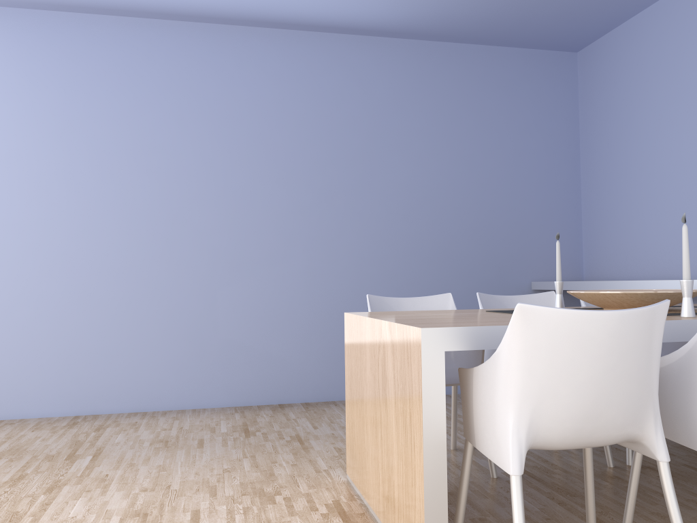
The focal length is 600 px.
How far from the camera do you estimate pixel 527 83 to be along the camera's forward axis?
480 centimetres

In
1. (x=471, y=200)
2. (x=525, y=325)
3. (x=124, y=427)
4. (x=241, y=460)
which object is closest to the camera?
(x=525, y=325)

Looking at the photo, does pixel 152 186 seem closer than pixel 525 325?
No

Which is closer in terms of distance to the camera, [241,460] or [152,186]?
[241,460]

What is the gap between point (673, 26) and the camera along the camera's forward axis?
3888mm

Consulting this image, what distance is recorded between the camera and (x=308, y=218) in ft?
14.3

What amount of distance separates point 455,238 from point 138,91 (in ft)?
8.22

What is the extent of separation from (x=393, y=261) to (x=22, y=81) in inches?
111

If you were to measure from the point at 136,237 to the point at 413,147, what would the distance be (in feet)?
6.91

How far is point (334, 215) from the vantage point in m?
4.41

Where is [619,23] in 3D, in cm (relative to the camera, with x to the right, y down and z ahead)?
(196, -172, 436)

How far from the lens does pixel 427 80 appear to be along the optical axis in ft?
15.1

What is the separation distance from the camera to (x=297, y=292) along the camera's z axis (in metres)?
4.33

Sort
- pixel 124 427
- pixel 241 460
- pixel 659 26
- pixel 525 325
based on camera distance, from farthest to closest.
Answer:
pixel 659 26 → pixel 124 427 → pixel 241 460 → pixel 525 325

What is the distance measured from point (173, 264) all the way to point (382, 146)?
68.7 inches

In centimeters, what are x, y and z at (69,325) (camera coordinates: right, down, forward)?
(-185, 42, 399)

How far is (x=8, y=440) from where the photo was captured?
3361 millimetres

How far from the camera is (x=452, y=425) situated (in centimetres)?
301

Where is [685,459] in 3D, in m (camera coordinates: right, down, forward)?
(1.58, 0.93, 2.83)

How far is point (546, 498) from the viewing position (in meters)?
2.35

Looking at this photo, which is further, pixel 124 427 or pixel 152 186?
pixel 152 186

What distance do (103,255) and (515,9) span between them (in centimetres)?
325

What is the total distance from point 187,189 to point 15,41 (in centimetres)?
145
